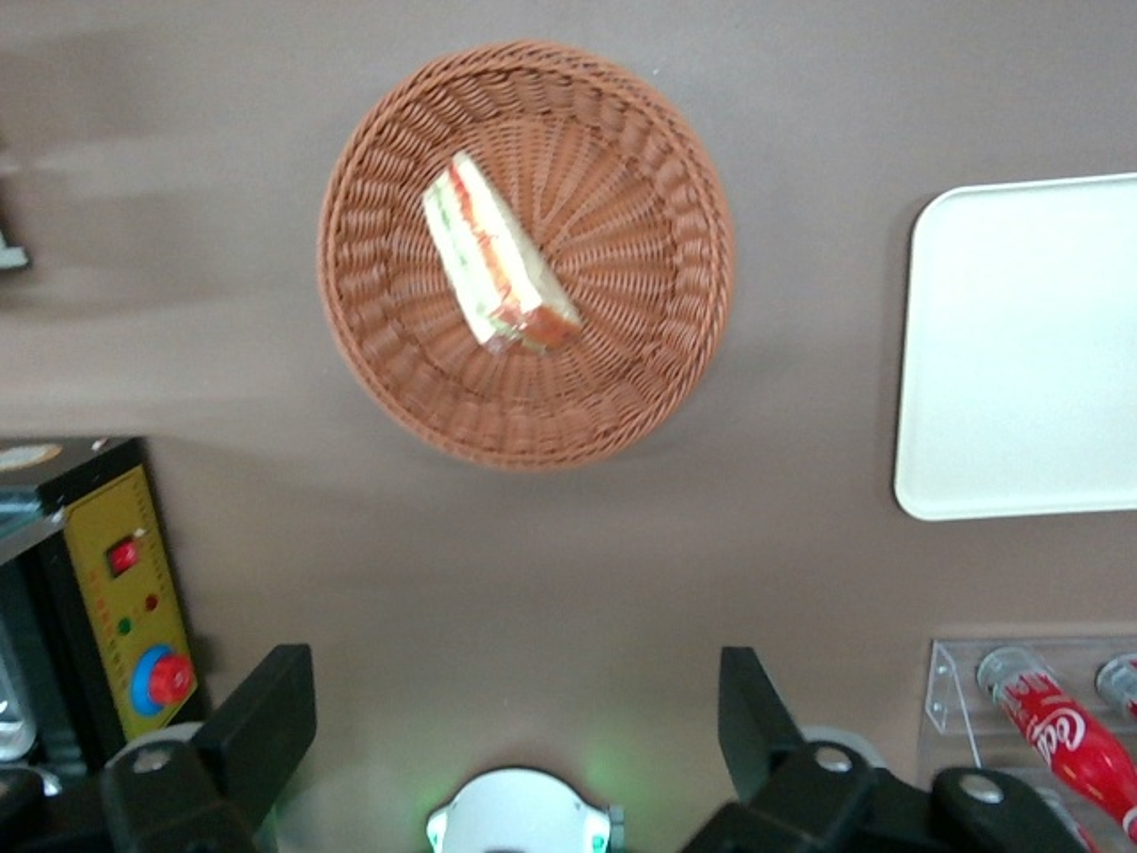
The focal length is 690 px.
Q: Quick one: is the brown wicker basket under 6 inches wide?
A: no
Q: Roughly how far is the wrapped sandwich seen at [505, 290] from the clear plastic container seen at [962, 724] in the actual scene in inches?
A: 23.5 inches
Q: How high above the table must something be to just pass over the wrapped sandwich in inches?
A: 5.0 inches
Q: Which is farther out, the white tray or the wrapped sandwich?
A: the white tray
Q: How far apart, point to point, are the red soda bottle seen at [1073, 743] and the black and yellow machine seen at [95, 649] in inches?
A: 30.2 inches
